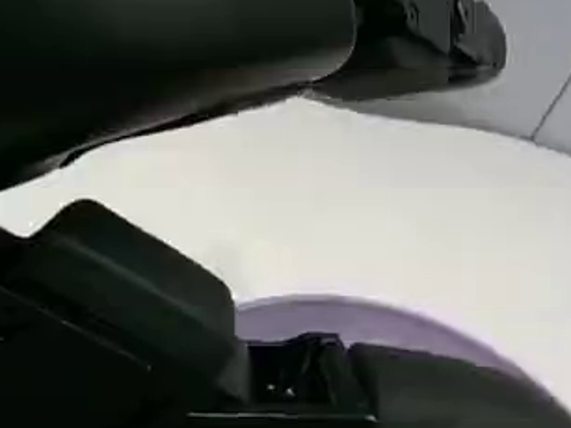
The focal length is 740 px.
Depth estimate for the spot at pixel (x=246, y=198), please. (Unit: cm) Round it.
About 34cm from the camera.
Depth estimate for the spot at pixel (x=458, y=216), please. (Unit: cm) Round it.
About 38cm from the camera.
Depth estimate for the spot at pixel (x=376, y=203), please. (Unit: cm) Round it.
About 37cm from the camera.
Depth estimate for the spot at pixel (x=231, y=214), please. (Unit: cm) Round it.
About 33cm from the camera.
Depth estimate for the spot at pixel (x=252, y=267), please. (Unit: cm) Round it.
About 31cm from the camera.
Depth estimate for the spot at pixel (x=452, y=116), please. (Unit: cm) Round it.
About 43cm from the camera.
